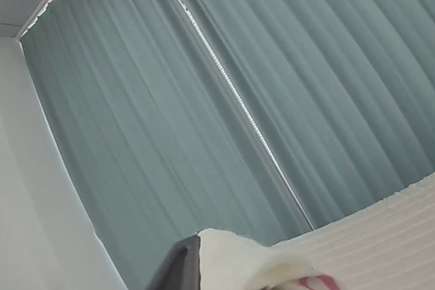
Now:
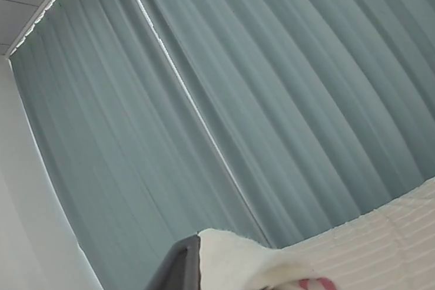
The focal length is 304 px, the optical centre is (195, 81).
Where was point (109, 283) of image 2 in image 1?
[129, 275]
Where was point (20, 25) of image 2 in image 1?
[33, 3]
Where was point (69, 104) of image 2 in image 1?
[87, 84]
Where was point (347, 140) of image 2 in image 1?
[389, 111]
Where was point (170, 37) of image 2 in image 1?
[199, 10]
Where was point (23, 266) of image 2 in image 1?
[37, 258]
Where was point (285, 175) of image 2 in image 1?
[324, 150]
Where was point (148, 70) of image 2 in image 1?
[174, 45]
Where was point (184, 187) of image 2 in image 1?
[215, 167]
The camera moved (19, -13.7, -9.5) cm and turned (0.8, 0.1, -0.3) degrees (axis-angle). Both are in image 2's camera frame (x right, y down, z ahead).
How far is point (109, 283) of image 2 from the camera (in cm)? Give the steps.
Match in image 1: (129, 275)
Lens distortion: too large to triangulate
Estimated depth ≈ 230.6 cm
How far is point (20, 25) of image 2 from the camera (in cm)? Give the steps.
Match in image 1: (33, 3)
Lens distortion: too large to triangulate
Estimated depth ≈ 271.1 cm
